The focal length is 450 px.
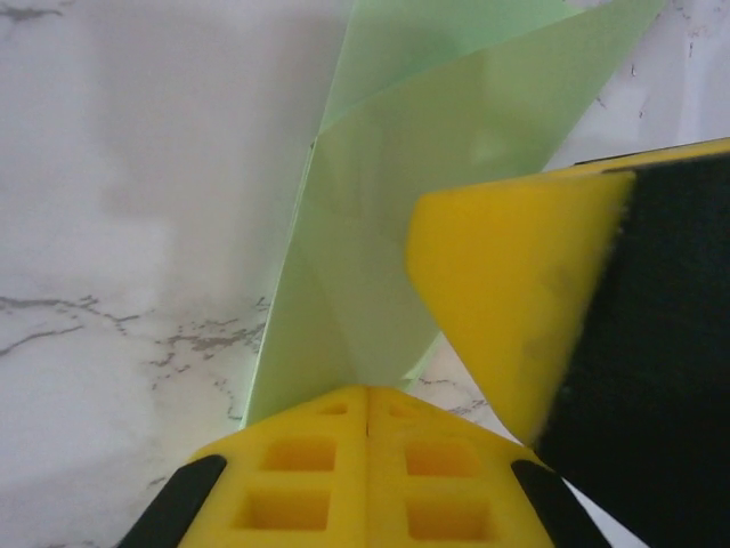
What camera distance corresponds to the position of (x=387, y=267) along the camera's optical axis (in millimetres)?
95

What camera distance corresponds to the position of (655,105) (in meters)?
0.156

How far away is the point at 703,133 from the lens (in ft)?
0.597

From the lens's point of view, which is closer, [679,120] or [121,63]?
[121,63]

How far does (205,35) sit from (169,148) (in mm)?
19

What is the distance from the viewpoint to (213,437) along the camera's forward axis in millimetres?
77

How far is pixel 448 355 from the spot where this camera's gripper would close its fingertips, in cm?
2.6

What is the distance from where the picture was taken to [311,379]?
0.288 feet

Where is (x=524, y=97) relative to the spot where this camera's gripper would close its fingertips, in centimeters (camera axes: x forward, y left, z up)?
(2.0, -4.1, 7.5)

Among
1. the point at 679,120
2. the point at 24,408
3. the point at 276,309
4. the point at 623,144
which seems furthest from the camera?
the point at 679,120

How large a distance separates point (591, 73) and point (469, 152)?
2.33 inches

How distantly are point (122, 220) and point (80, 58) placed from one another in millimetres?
22

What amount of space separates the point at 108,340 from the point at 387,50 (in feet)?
0.238

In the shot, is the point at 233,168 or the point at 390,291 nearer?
the point at 233,168

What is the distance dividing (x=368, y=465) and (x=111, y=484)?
0.041 metres

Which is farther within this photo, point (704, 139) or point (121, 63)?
point (704, 139)

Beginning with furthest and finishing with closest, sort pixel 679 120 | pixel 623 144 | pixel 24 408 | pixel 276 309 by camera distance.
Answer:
pixel 679 120
pixel 623 144
pixel 276 309
pixel 24 408

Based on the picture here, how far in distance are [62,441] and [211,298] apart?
0.029 metres

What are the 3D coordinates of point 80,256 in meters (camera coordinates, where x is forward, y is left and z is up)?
(0.063, 0.040, 0.002)

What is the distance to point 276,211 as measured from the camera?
7.9 centimetres

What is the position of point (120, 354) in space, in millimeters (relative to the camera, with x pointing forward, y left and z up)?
(67, 37, -12)

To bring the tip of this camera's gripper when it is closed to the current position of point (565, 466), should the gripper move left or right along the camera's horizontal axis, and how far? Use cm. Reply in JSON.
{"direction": "right", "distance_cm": 2.3}

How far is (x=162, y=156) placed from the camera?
6.8cm

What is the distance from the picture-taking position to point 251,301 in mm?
78

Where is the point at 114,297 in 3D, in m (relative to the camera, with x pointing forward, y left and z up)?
(0.066, 0.037, -0.004)

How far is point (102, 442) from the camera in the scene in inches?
2.64

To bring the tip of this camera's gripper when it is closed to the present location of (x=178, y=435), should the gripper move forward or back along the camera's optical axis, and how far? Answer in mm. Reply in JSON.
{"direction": "back", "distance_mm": 22}
